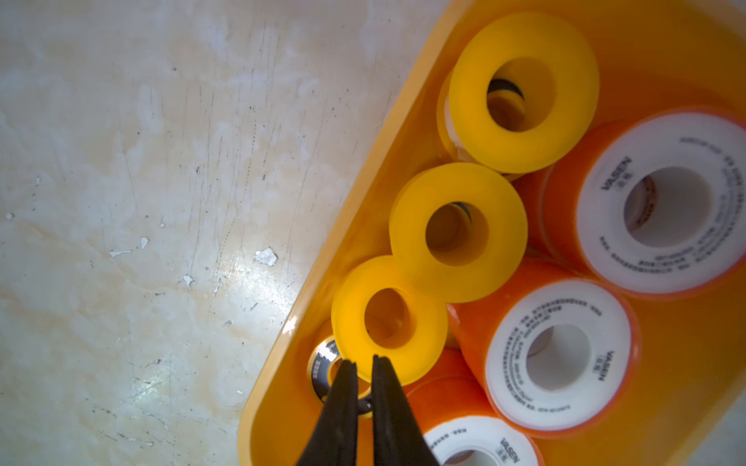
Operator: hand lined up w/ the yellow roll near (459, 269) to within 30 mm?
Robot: nope
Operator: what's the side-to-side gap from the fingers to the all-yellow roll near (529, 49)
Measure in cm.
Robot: right 6.7 cm
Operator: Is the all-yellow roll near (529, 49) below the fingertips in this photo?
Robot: nope
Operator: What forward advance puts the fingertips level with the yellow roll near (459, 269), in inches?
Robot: approx. 1.5 in
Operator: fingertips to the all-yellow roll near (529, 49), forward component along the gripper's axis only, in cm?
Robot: approx. 6.3 cm
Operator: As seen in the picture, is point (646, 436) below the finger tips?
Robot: yep
